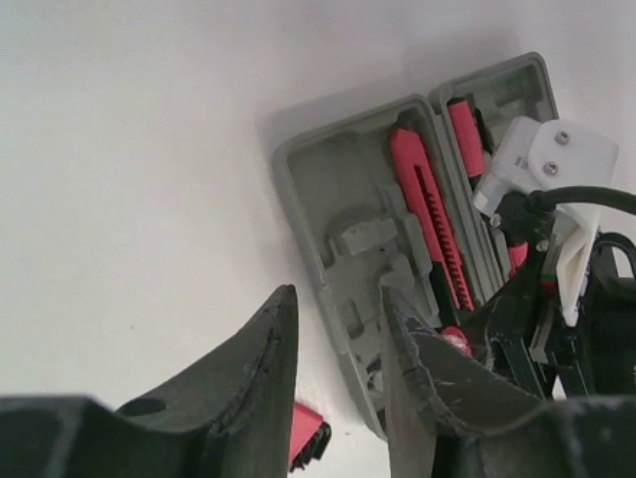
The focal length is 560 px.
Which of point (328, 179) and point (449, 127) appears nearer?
point (328, 179)

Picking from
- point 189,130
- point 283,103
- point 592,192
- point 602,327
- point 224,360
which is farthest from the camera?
point 283,103

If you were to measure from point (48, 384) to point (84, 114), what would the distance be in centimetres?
13.2

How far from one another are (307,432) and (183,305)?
0.109 m

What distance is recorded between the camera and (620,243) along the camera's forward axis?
250 mm

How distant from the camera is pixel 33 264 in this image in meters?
0.271

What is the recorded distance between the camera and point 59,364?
0.910ft

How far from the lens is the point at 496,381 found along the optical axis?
85 mm

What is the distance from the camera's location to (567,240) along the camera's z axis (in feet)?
0.687

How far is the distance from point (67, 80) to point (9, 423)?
0.278m

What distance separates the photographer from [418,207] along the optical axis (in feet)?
1.215

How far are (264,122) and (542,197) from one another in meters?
0.181

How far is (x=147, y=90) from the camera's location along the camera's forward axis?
11.69 inches

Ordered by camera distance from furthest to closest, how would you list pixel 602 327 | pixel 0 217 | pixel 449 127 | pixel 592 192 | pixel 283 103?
pixel 449 127
pixel 283 103
pixel 0 217
pixel 602 327
pixel 592 192

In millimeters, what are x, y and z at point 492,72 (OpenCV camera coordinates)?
(126, -120, 397)

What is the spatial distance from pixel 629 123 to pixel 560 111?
111mm

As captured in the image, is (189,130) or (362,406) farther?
(362,406)

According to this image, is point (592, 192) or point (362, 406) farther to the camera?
point (362, 406)

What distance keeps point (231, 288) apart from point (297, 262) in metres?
0.045

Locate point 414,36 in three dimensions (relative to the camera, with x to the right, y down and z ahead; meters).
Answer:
(0.068, -0.142, 0.388)

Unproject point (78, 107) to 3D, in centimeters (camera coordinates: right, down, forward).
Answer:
(-11.8, -6.5, 28.0)

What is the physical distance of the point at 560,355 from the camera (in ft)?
0.744

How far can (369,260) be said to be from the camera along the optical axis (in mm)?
357
